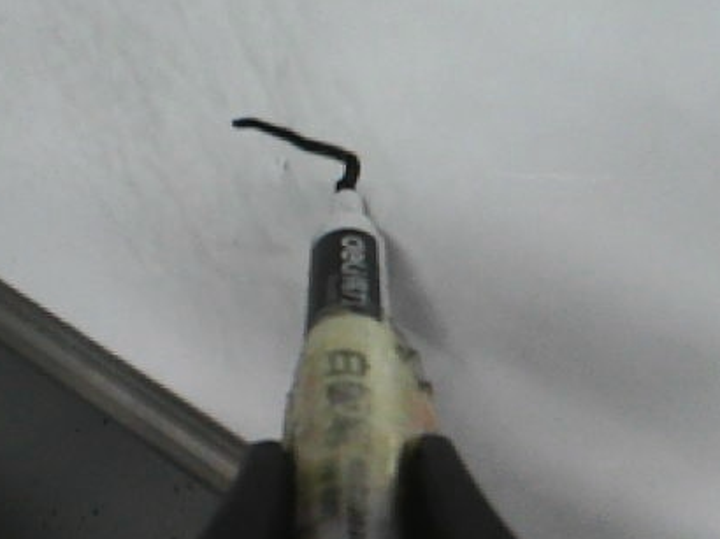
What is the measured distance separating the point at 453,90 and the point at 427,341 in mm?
56

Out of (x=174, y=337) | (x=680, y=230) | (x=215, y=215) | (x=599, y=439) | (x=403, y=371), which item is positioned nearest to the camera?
(x=403, y=371)

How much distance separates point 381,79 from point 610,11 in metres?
0.046

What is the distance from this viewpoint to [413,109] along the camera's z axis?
173 mm

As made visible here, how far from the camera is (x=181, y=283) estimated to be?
0.222 metres

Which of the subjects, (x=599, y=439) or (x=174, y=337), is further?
(x=174, y=337)

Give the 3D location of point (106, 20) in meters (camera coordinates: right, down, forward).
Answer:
(-0.060, -0.059, 0.204)

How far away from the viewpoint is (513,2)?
6.12 inches

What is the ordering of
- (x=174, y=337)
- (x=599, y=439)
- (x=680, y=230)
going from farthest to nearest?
(x=174, y=337) > (x=599, y=439) > (x=680, y=230)

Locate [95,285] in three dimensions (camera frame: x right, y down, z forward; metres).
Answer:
(-0.073, 0.004, 0.238)

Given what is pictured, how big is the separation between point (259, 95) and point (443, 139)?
45 mm

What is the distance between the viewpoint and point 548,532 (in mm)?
193

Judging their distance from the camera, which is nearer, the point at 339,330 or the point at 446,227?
the point at 339,330

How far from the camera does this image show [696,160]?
150 millimetres

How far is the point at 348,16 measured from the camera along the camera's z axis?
0.566 feet

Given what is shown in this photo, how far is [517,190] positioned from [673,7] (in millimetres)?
43

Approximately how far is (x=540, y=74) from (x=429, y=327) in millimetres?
60

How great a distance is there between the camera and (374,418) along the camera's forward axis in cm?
11.7

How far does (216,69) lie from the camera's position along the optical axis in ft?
0.634

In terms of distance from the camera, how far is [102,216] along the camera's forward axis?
227mm

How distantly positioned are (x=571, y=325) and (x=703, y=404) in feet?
0.092

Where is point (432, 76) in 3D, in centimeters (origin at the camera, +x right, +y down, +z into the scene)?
(1.4, -3.8, 16.8)

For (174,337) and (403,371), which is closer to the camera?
(403,371)
